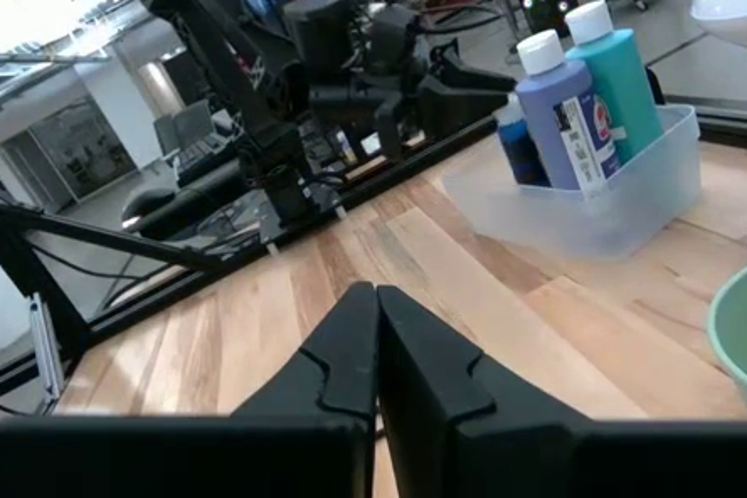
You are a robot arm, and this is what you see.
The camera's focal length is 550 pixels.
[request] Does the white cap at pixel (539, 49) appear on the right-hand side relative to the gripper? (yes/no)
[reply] yes
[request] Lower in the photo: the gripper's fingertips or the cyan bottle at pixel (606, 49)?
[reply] the gripper's fingertips
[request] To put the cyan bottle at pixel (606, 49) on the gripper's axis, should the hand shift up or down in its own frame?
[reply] up
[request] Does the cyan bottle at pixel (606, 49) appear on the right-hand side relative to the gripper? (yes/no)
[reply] yes
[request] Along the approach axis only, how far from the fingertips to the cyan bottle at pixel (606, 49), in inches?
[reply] 11.7
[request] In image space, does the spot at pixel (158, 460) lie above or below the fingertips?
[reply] below
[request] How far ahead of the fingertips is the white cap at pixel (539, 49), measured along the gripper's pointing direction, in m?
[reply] 0.288
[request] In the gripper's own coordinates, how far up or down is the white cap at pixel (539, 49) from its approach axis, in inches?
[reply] 1.2 up
